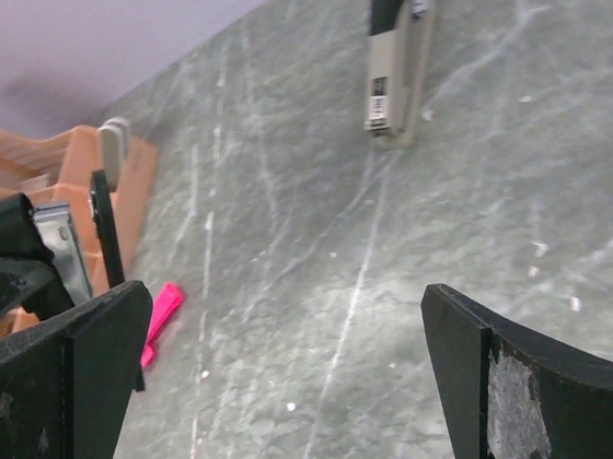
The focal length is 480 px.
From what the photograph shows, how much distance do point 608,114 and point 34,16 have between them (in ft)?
2.24

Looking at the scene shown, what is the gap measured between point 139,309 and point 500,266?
0.26 metres

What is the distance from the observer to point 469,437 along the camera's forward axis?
108 millimetres

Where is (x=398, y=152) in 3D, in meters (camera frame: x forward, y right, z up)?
(0.403, 0.078, 0.065)

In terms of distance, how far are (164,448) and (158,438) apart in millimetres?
15

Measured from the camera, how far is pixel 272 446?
0.39m

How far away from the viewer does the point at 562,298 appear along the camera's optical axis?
29.4cm

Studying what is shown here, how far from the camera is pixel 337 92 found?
0.47 metres

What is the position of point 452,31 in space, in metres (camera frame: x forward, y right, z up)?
(0.408, 0.125, 0.170)

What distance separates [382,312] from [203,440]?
21.5 cm

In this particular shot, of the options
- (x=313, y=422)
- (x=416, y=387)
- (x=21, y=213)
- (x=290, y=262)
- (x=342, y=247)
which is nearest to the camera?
(x=21, y=213)

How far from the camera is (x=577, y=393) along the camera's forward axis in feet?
0.21

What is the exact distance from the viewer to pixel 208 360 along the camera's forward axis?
0.46 metres

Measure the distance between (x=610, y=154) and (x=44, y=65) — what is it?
2.471 feet

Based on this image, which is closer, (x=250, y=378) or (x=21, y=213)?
(x=21, y=213)

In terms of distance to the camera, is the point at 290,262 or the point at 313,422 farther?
the point at 290,262

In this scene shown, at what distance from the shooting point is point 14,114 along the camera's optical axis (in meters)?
0.84

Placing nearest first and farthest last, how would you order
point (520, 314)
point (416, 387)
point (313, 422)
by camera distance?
point (520, 314)
point (416, 387)
point (313, 422)

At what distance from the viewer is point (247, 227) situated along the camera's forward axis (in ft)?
1.60

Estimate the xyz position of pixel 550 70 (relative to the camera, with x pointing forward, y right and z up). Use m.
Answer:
(0.344, 0.177, 0.116)

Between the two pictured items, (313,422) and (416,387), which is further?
(313,422)

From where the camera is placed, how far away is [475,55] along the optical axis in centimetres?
38.6

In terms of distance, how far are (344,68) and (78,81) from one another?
0.49 metres
